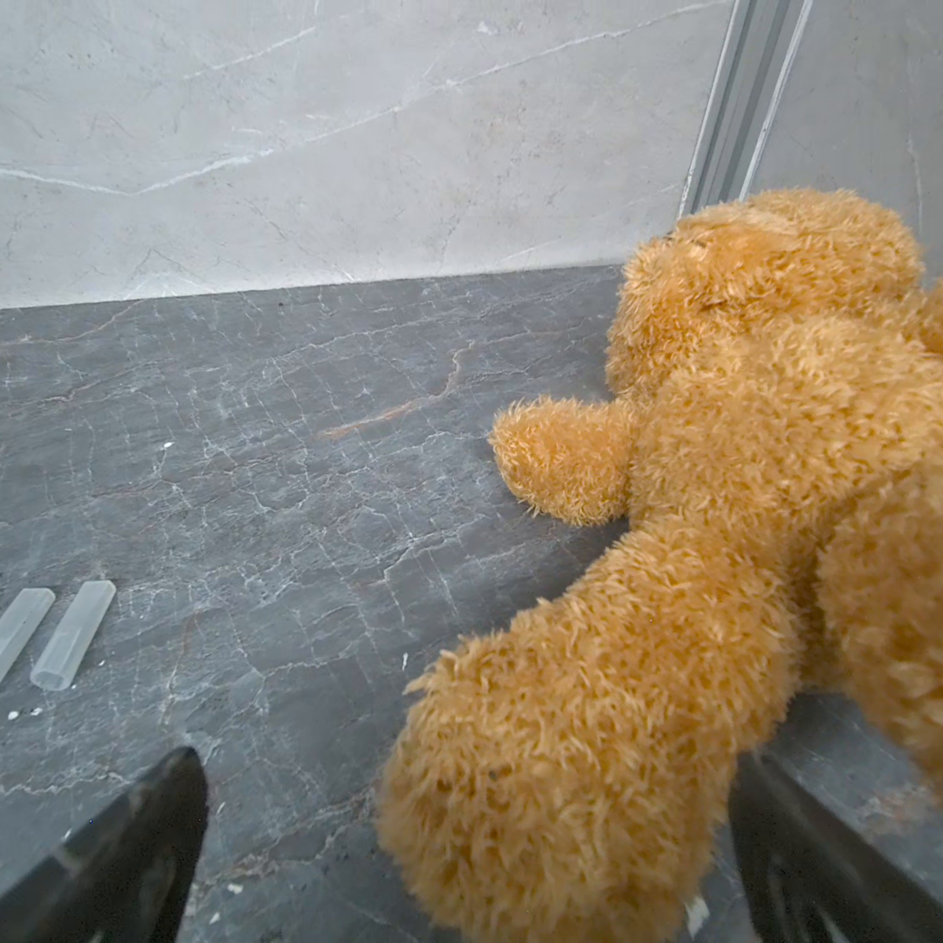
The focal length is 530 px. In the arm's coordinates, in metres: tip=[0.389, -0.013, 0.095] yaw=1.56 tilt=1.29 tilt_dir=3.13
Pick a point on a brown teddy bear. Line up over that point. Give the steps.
Brown teddy bear: at (851, 548)
Where the gripper would land: (475, 807)
Error right in the picture ≈ 0.093 m
Error up in the picture ≈ 0.051 m
Picture right, in the arm's axes = (cos(yaw), sin(yaw)) = (cos(1.56), sin(1.56)) = (0.011, 1.000)
Picture up, in the arm's axes = (-sin(yaw), cos(yaw)) = (-1.000, 0.011)
Move = error right · picture right + error up · picture up = 0.093 · (0.011, 1.000) + 0.051 · (-1.000, 0.011) = (-0.050, 0.094) m
New position = tip + move = (0.389, -0.013) + (-0.050, 0.094) = (0.339, 0.081) m
Distance to move = √((-0.050)² + 0.094²) = 0.106 m
Lined up to begin with (within 0.02 m)? 0.106 ≥ 0.02, so no
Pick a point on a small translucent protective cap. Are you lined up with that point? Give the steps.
Small translucent protective cap: at (55, 669)
Where the gripper would land: (475, 807)
Error right in the picture ≈ -0.145 m
Error up in the picture ≈ 0.055 m
Picture right, in the arm's axes = (cos(yaw), sin(yaw)) = (cos(1.56), sin(1.56)) = (0.011, 1.000)
Picture up, in the arm's axes = (-sin(yaw), cos(yaw)) = (-1.000, 0.011)
Move = error right · picture right + error up · picture up = -0.145 · (0.011, 1.000) + 0.055 · (-1.000, 0.011) = (-0.057, -0.144) m
New position = tip + move = (0.389, -0.013) + (-0.057, -0.144) = (0.332, -0.157) m
Distance to move = √((-0.057)² + (-0.144)²) = 0.155 m
Lined up (within 0.02 m)? 0.155 ≥ 0.02, so no
